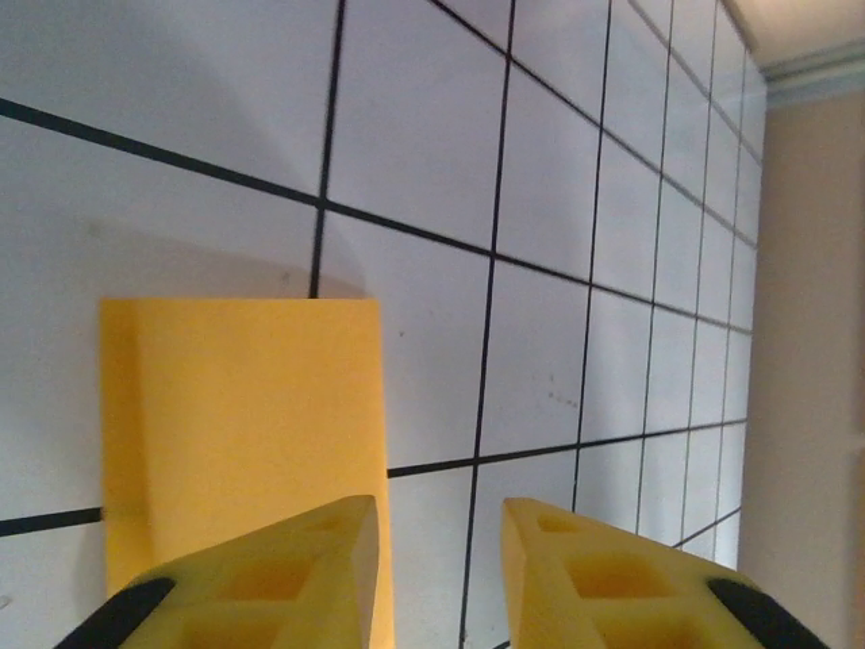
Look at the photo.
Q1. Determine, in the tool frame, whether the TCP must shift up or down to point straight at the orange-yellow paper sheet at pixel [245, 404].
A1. down

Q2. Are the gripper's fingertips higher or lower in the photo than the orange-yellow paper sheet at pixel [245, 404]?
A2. lower

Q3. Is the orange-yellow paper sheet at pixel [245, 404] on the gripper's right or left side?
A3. left

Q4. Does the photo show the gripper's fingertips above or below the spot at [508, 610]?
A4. above

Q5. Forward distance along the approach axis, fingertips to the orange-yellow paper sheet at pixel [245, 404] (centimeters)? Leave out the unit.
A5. 6.7

